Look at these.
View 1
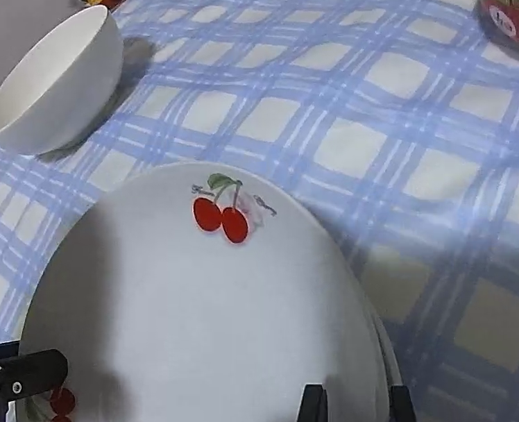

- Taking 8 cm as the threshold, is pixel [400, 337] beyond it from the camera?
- yes
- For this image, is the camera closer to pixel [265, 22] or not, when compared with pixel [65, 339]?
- no
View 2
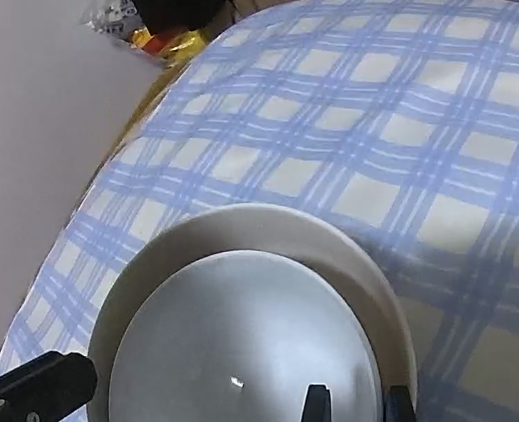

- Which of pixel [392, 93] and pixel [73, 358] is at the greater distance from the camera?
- pixel [392, 93]
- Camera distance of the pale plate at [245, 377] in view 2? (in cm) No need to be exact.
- 16 cm
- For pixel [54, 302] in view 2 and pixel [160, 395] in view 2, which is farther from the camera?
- pixel [54, 302] in view 2
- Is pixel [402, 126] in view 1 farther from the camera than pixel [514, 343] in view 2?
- yes
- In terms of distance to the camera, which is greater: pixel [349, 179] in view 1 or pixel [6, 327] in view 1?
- pixel [6, 327] in view 1
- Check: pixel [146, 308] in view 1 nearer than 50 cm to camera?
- yes
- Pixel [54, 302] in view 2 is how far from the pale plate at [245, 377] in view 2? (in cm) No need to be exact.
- 25 cm
